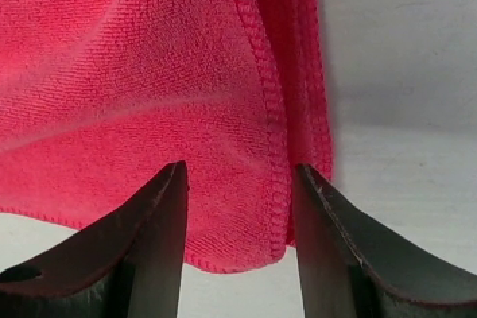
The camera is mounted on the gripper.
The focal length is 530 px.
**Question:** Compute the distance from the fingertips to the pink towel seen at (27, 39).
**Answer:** About 9.2 cm straight-line.

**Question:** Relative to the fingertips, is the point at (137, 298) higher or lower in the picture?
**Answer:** The point at (137, 298) is lower in the picture.

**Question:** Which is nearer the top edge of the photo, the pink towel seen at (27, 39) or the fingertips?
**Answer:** The pink towel seen at (27, 39) is nearer the top of the photo than the fingertips.

